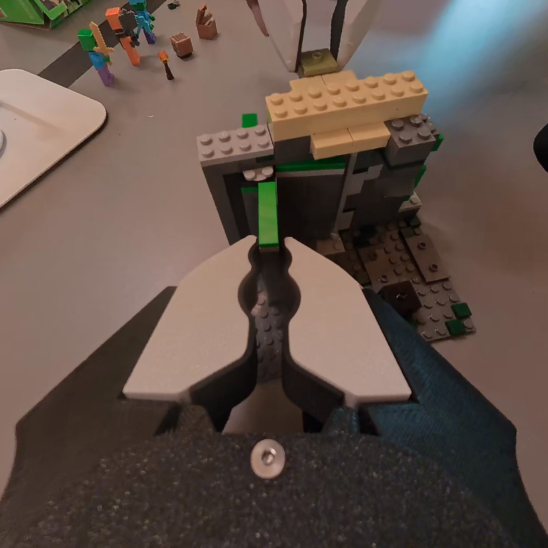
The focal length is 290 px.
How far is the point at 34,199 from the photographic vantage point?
0.726 feet

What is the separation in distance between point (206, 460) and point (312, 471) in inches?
0.70

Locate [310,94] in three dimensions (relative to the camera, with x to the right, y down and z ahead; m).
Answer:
(0.015, -0.073, 0.112)

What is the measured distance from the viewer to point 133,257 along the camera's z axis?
0.197 metres

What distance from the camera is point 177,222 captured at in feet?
0.683

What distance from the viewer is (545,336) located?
0.544 ft

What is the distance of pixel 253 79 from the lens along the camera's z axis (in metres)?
0.275

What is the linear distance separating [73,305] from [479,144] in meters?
0.323

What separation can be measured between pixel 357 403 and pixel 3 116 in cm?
37.7

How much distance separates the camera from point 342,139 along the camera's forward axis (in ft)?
0.378

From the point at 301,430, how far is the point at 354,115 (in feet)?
0.495

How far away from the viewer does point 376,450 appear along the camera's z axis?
52 mm

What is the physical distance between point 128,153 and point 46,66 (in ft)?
0.602

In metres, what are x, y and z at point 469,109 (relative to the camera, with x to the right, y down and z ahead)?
(0.172, -0.145, 0.246)

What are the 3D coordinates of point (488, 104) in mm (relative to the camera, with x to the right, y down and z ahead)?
(190, -151, 247)

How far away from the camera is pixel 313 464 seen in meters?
0.050

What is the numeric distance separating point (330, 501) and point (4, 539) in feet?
0.161

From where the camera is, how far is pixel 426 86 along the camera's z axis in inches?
10.28
